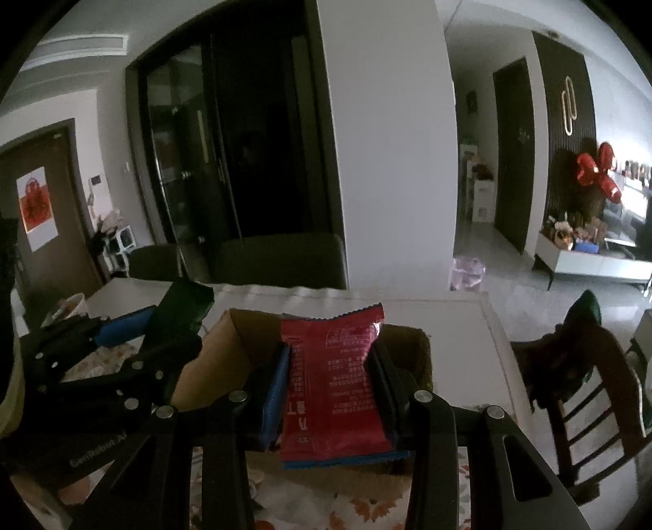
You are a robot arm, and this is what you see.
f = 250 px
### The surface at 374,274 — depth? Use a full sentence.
From the lens, the surface at 374,274 is about 142.2 cm away.

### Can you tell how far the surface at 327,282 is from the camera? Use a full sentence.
Seen from the camera, the surface at 327,282 lies at a depth of 62.1 cm.

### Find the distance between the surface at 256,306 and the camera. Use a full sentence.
From the viewpoint of this photo, the surface at 256,306 is 56.2 cm away.

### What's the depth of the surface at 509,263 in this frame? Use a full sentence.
The picture puts the surface at 509,263 at a depth of 195.4 cm.

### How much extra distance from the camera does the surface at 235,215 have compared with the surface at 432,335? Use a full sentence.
From the viewpoint, the surface at 235,215 is farther than the surface at 432,335 by approximately 111.4 cm.

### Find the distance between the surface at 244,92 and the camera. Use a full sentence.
The surface at 244,92 lies at roughly 112.1 cm from the camera.

